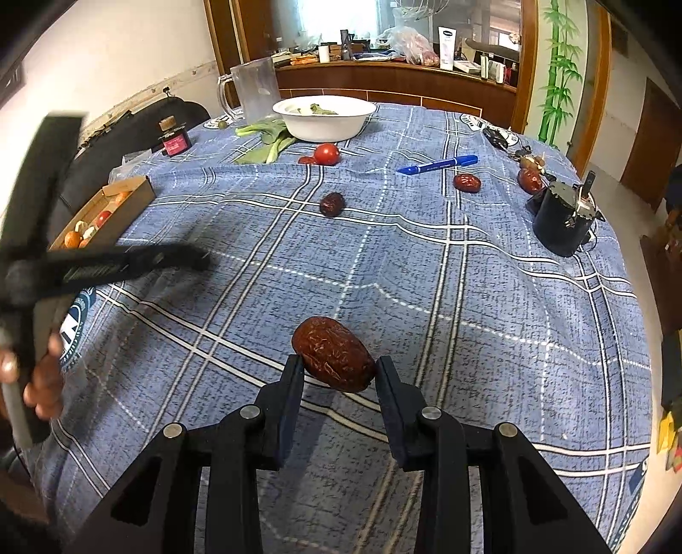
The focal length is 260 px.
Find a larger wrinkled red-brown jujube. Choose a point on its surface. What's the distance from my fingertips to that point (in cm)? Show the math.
Where the fingertips would meet: at (339, 365), depth ≈ 12.9 cm
Larger wrinkled red-brown jujube: at (333, 352), depth ≈ 10.9 cm
Ahead = object depth - fingertip depth = 10.9 - 12.9 = -2.0 cm
Right of the fingertips ≈ -0.3 cm
Down from the fingertips ≈ -1.1 cm
Total distance = √(ahead² + right² + down²) = √((-2.0)² + (-0.3)² + (-1.1)²) = 2.3 cm
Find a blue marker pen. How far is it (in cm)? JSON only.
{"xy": [439, 164], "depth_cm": 27.6}
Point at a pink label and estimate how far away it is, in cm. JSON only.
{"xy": [173, 137], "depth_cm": 39.1}
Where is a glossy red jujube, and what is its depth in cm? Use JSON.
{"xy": [468, 182], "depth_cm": 23.5}
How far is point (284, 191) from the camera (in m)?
0.262
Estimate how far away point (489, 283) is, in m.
0.170
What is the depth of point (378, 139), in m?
0.329
